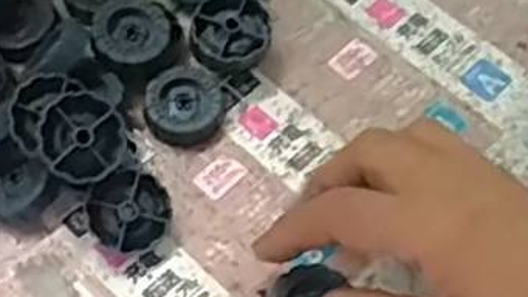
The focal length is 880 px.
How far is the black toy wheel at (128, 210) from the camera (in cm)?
40.0
